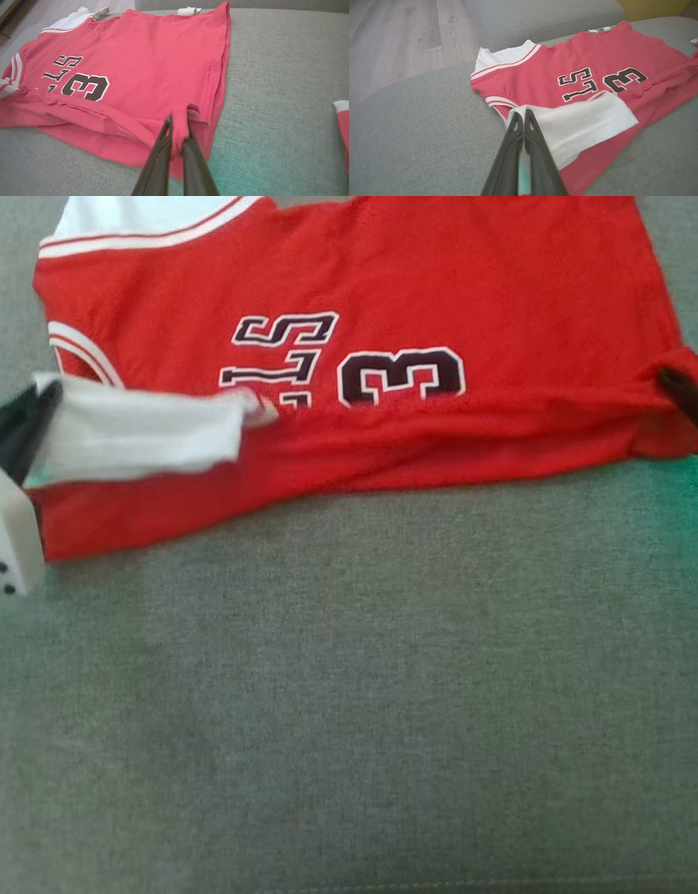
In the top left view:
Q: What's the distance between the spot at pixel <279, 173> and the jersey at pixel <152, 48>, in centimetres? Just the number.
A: 19.8
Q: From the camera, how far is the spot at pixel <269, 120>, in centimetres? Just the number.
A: 12.2
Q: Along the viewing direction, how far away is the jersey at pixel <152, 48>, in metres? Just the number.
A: 0.189
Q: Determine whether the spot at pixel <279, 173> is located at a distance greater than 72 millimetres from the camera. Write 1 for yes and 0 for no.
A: 1
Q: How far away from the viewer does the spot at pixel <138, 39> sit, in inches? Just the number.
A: 7.8
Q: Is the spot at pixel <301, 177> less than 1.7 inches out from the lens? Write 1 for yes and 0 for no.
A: 0
